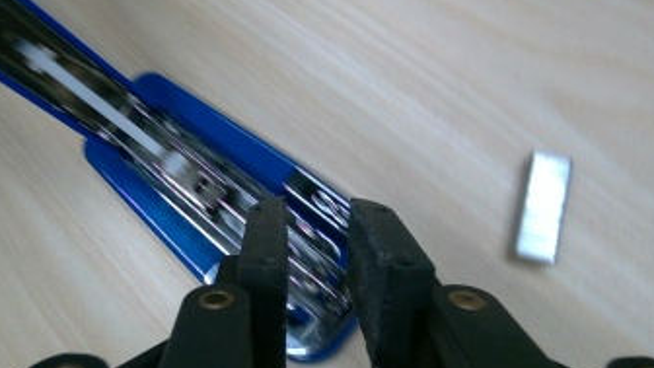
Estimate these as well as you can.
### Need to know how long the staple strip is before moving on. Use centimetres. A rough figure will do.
4cm

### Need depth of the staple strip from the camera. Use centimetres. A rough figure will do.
14cm

